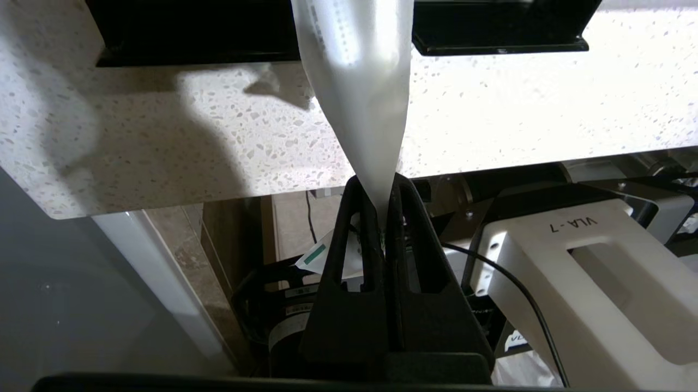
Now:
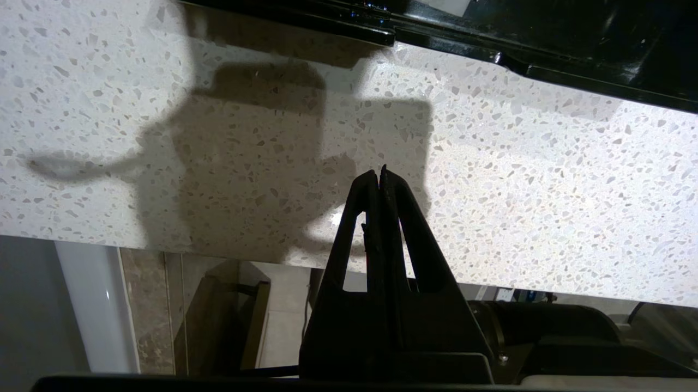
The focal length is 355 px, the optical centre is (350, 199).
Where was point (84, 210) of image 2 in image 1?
[119, 190]
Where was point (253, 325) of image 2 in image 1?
[264, 217]
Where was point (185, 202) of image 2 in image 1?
[194, 168]
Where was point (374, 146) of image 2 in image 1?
hidden
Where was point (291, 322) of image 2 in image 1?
[297, 206]
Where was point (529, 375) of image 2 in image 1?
[489, 223]
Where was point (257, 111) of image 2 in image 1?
[230, 92]
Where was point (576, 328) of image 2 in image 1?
[531, 177]
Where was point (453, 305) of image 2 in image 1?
on the gripper
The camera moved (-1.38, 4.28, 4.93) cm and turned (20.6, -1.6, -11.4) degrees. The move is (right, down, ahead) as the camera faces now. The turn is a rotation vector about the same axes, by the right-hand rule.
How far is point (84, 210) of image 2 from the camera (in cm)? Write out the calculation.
Same point in image 1: (119, 190)
Lens distortion: small
Corrected for the turn = (119, 190) rotated by (-20.6, 1.6, 11.4) degrees = (119, 273)
Parallax in y = 273 − 210 = 63 px
Pixels from centre = 273 − 199 = 74 px
Depth = (focal length × move down − pixels from centre × move ahead) ÷ parallax = (355 × 4.28 − 74 × 4.93) ÷ 63 = (1519.4 − 364.82) ÷ 63 = 1154.58 ÷ 63 = 18.3 cm
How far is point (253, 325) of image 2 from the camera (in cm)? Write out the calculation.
Same point in image 1: (264, 217)
Lens distortion: small
Corrected for the turn = (264, 217) rotated by (-20.6, 1.6, 11.4) degrees = (253, 333)
Parallax in y = 333 − 325 = 8 px, too small to triangulate
Depth by eye ≈ 118.5 cm
